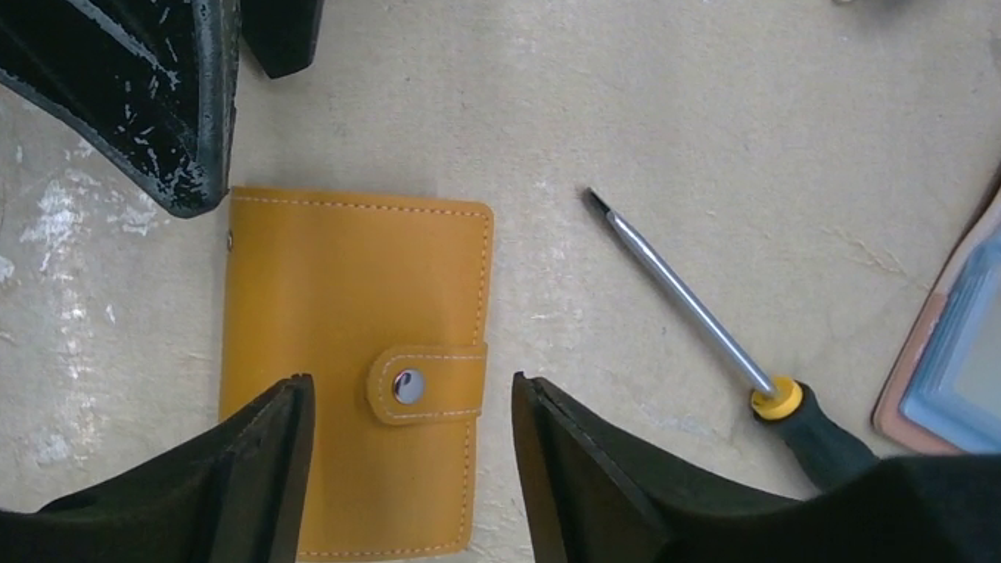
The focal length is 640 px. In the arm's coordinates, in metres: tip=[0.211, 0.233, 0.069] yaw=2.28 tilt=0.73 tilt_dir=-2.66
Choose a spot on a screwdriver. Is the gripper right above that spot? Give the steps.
Screwdriver: pixel (835, 456)
Where the gripper would land: (394, 330)
Offset right in the picture ≈ 0.156 m
Offset up in the picture ≈ -0.053 m
Picture right, in the arm's axes = (cos(yaw), sin(yaw)) = (cos(2.28), sin(2.28)) = (-0.651, 0.759)
Picture up, in the arm's axes = (-sin(yaw), cos(yaw)) = (-0.759, -0.651)
Move = offset right × picture right + offset up × picture up = 0.156 × (-0.651, 0.759) + (-0.053) × (-0.759, -0.651) = (-0.061, 0.153) m
Goal = tip + move = (0.211, 0.233) + (-0.061, 0.153) = (0.150, 0.386) m
Length of the move = √((-0.061)² + 0.153²) = 0.165 m
Lined up (within 0.02 m)? 0.165 ≥ 0.02, so no
